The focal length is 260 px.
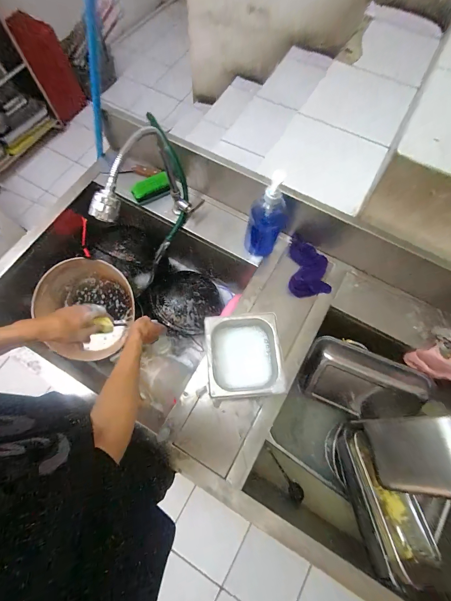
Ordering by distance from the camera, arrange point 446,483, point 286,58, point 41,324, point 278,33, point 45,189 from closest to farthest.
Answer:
point 41,324
point 446,483
point 286,58
point 278,33
point 45,189

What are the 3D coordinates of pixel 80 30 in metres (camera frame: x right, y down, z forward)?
(-0.888, -1.645, 1.626)

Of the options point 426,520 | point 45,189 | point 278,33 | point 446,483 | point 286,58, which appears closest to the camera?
point 446,483

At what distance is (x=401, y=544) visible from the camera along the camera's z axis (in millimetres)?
639

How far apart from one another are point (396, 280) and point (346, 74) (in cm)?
71.8

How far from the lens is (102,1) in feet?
5.733

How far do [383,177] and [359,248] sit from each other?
20.2cm

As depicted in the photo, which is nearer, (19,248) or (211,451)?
(211,451)

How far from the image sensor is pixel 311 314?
0.707 meters

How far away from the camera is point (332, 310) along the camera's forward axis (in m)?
0.703

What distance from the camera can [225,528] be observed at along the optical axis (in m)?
1.178

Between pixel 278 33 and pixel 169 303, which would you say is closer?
pixel 169 303

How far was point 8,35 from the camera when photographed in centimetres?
166.8

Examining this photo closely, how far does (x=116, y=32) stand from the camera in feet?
6.534

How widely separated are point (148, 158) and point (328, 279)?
2.360 ft

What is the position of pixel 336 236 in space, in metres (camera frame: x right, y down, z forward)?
(0.307, -0.177, 0.733)

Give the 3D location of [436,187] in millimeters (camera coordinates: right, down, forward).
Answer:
(426, -227, 540)

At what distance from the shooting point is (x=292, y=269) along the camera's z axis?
71.3 centimetres

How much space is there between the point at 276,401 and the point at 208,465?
0.213m

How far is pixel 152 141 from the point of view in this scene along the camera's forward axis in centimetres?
85.6

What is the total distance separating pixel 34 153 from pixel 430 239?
93.24 inches

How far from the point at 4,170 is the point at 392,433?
2499mm

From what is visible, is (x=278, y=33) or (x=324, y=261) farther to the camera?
(x=278, y=33)
